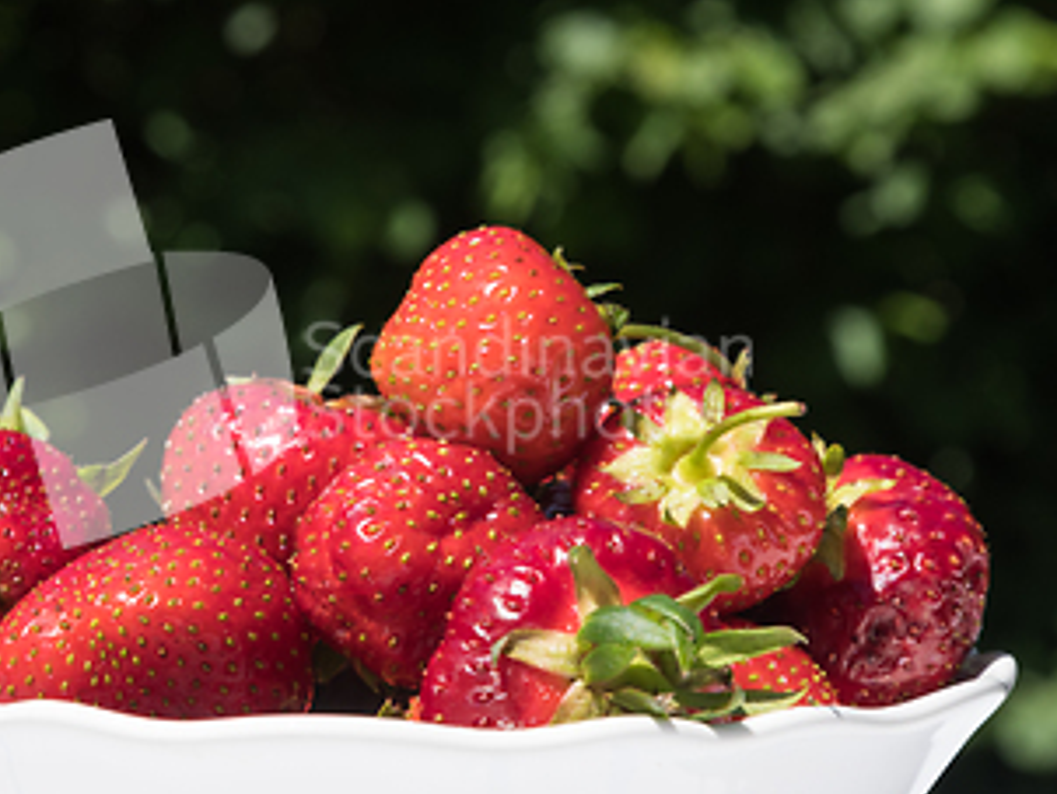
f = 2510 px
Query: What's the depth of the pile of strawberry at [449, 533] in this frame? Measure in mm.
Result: The pile of strawberry at [449, 533] sits about 382 mm away.
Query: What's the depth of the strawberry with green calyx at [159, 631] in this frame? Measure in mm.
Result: The strawberry with green calyx at [159, 631] sits about 369 mm away.
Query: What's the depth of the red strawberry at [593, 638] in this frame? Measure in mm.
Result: The red strawberry at [593, 638] sits about 330 mm away.
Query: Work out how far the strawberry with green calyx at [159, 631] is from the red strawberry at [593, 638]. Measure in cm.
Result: The distance is about 7.1 cm.
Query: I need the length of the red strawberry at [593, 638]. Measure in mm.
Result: Around 48 mm, longest side.
